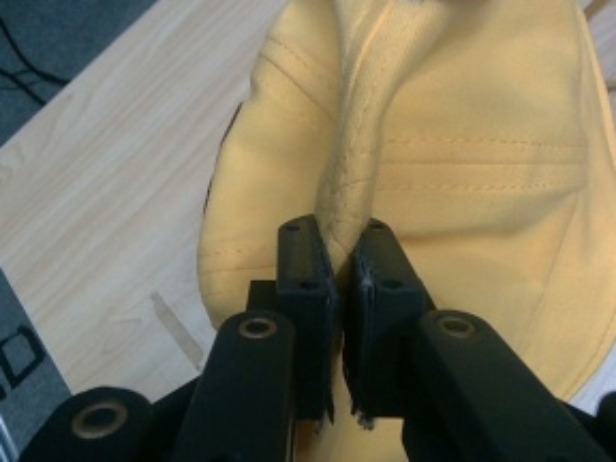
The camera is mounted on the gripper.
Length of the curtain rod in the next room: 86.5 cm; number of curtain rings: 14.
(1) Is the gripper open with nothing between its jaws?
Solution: No, it is not.
(2) How do the point at 112,140 and the hat @ 433,120 compare, which is closer to the camera? Answer in a sentence.
Solution: That's the hat @ 433,120.
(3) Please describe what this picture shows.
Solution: A black robotic gripper is pinching a yellow stitched fabric item, which appears to be a hat, above a light wood-grain surface.
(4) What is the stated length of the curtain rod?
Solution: 86.5 cm
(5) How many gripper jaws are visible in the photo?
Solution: There are two gripper jaws.
